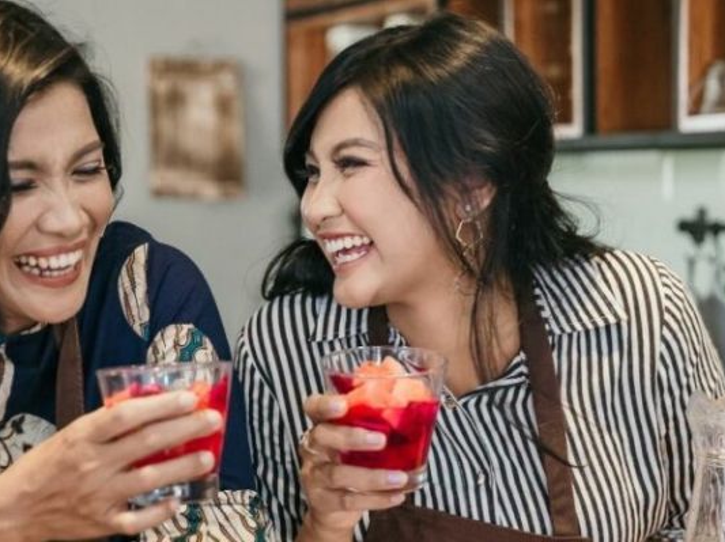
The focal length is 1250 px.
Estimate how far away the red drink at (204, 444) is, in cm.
126.1
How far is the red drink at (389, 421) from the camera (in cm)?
141.3
